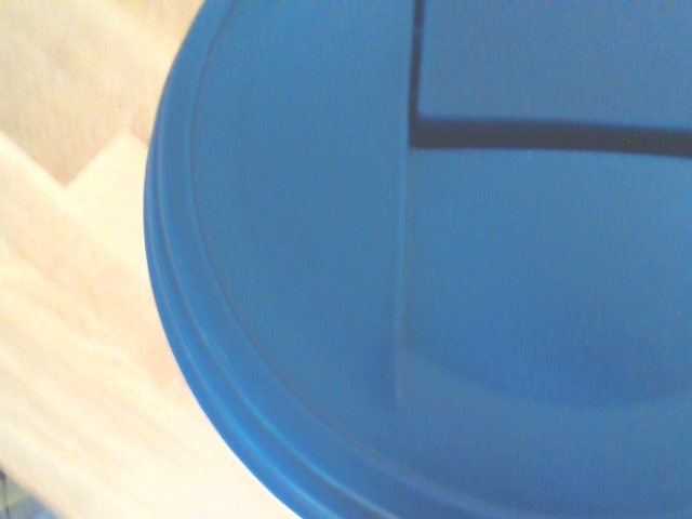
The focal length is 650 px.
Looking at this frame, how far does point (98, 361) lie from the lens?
377 millimetres

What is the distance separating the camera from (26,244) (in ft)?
1.227

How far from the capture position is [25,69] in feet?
1.229

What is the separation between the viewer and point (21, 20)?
1.225 ft

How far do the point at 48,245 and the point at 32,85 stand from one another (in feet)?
0.299

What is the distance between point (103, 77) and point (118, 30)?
2.8 cm

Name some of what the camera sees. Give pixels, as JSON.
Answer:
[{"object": "blue lid", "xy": [433, 270]}]

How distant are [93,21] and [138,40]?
0.089 feet

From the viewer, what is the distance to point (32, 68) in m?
0.375

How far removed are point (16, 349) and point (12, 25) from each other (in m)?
0.184

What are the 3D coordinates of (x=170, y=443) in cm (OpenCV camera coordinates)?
(-10.2, 11.0, 38.1)

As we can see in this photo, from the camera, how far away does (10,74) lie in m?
0.374

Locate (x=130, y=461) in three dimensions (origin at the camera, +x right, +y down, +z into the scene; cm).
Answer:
(-12.4, 11.9, 37.9)

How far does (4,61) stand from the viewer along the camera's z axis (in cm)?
37.3

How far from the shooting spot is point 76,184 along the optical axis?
0.376 m
